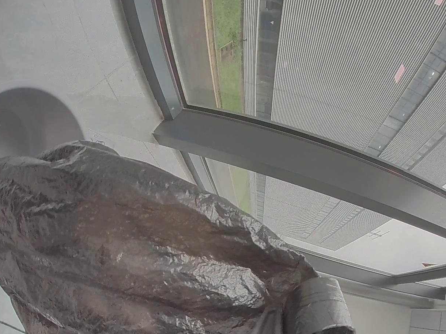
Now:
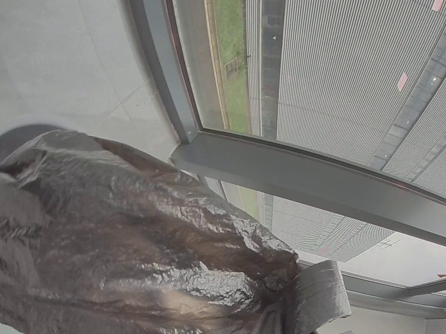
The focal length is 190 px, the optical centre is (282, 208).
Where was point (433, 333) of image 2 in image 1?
[417, 325]
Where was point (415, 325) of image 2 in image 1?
[400, 316]
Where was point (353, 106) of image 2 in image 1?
[348, 94]
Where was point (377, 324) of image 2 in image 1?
[363, 312]
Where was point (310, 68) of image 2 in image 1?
[306, 53]
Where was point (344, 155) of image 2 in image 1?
[337, 142]
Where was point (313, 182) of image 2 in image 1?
[304, 167]
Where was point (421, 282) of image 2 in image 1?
[409, 274]
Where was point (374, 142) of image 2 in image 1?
[368, 131]
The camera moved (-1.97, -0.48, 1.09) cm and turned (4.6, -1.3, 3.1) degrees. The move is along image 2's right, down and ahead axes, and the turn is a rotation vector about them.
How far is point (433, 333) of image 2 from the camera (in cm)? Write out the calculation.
Match in image 1: (417, 325)
Lens distortion: too large to triangulate
Estimated depth ≈ 200.9 cm
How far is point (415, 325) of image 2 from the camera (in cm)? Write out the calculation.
Match in image 1: (400, 316)
Lens distortion: too large to triangulate
Estimated depth ≈ 217.0 cm
